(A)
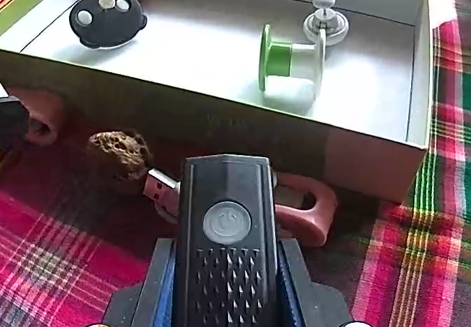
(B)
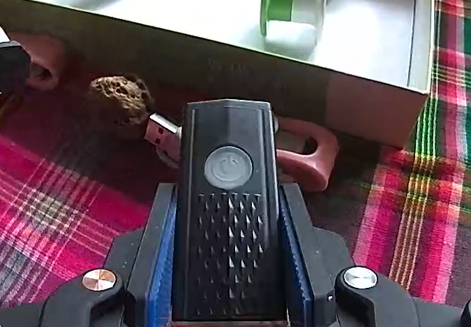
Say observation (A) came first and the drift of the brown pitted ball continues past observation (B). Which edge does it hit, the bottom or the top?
the top
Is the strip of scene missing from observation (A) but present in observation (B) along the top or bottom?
bottom
